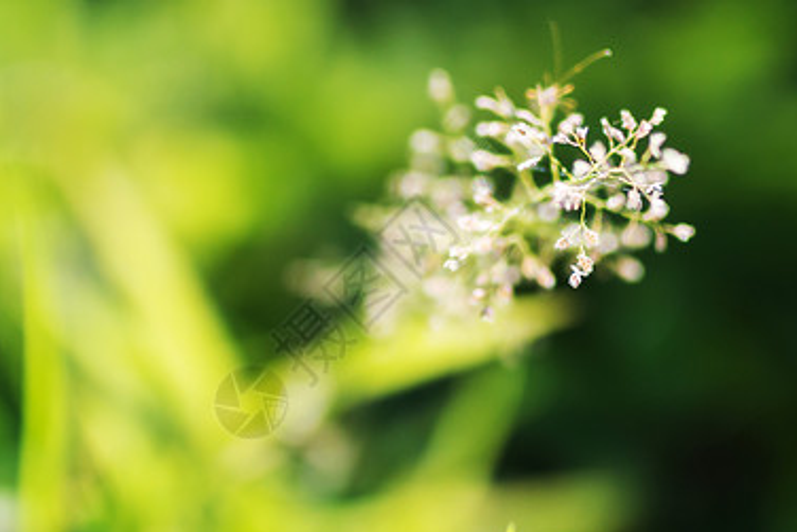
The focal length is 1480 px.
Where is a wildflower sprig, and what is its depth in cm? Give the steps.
Position in the image: (537, 191)
Endpoints: (372, 208), (685, 170)
Apparent span = sqrt((685 - 372)^2 + (208 - 170)^2) = 315 px
Real span: about 4.5 cm
Distance from the camera = focal length * real span / apparent span = 1480 * 4.5 / 315 = 21.1 cm
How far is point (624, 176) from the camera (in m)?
0.189
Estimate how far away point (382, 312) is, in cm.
26.1
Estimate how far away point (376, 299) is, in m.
0.262
